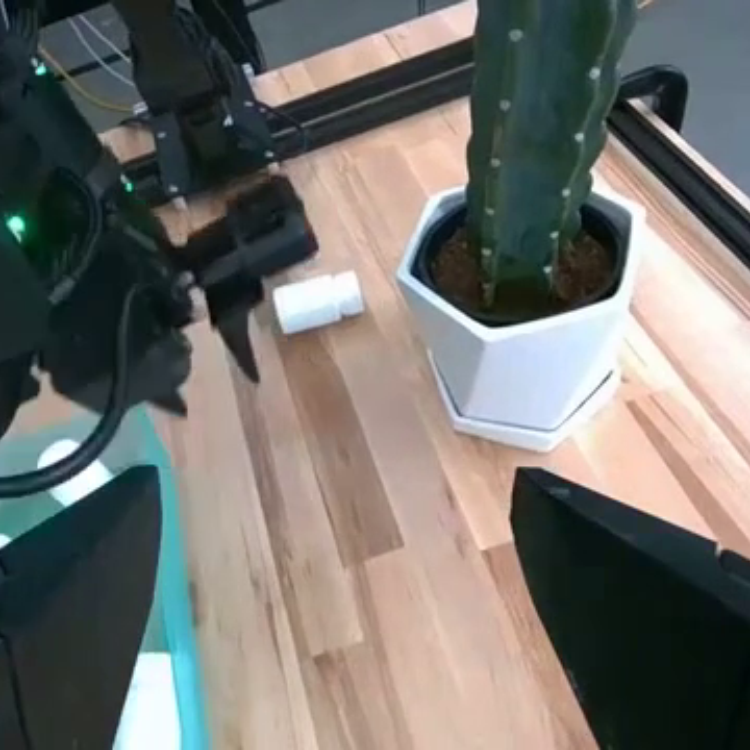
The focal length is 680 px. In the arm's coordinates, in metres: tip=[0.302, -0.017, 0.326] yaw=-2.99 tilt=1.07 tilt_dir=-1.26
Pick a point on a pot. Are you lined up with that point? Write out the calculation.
Pot: pixel (528, 378)
Going straight down, the gripper lands: below the picture
Error right in the picture ≈ 0.068 m
Error up in the picture ≈ 0.196 m
Picture right, in the arm's axes = (cos(yaw), sin(yaw)) = (cos(-2.99), sin(-2.99)) = (-0.989, -0.151)
Picture up, in the arm's axes = (-sin(yaw), cos(yaw)) = (0.151, -0.989)
Move = error right × picture right + error up × picture up = 0.068 × (-0.989, -0.151) + 0.196 × (0.151, -0.989) = (-0.038, -0.204) m
Target = tip + move = (0.302, -0.017) + (-0.038, -0.204) = (0.264, -0.221) m
Length of the move = √((-0.038)² + (-0.204)²) = 0.208 m
Lined up (within 0.02 m)? 0.208 ≥ 0.02, so no
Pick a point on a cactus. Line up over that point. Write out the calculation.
Cactus: pixel (551, 42)
Going straight down, the gripper lands: below the picture
Error right in the picture ≈ 0.086 m
Error up in the picture ≈ 0.227 m
Picture right, in the arm's axes = (cos(yaw), sin(yaw)) = (cos(-2.99), sin(-2.99)) = (-0.989, -0.151)
Picture up, in the arm's axes = (-sin(yaw), cos(yaw)) = (0.151, -0.989)
Move = error right × picture right + error up × picture up = 0.086 × (-0.989, -0.151) + 0.227 × (0.151, -0.989) = (-0.051, -0.237) m
Target = tip + move = (0.302, -0.017) + (-0.051, -0.237) = (0.251, -0.254) m
Length of the move = √((-0.051)² + (-0.237)²) = 0.242 m
Lined up already (within 0.02 m)? 0.242 ≥ 0.02, so no
